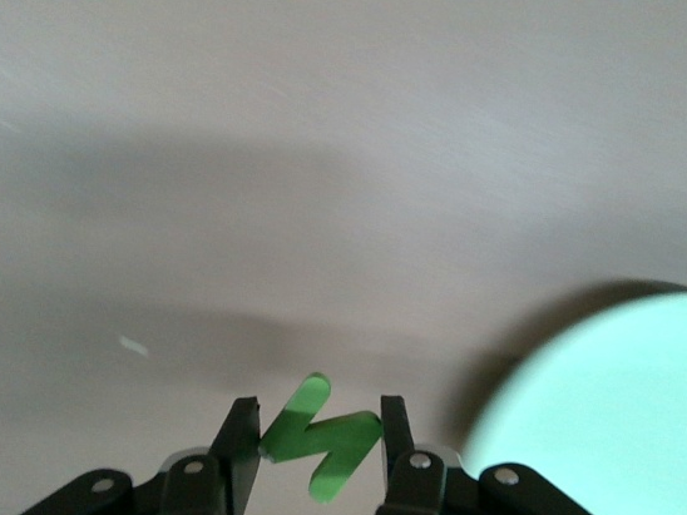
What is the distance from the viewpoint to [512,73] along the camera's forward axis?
20.8 centimetres

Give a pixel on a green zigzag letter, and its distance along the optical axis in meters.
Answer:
[320,445], 0.144 meters

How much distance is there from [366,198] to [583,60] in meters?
0.113

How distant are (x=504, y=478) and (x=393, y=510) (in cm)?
2.9

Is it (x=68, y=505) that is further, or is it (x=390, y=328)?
(x=390, y=328)

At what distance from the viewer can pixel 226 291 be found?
0.220m

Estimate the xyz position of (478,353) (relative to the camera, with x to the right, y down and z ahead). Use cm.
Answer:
(6.4, 4.6, 23.0)

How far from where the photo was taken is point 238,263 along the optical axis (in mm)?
218

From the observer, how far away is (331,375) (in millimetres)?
230

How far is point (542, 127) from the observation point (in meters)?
0.212

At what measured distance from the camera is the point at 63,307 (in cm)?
21.8

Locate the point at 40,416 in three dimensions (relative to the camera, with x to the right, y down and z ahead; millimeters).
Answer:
(-140, 74, 227)

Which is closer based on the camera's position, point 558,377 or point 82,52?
point 82,52

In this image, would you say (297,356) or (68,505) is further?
(297,356)

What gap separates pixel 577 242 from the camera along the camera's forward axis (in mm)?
222

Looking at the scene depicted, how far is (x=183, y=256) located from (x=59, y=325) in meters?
0.065

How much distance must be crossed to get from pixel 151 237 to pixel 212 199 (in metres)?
0.032

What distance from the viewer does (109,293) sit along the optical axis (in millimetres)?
218
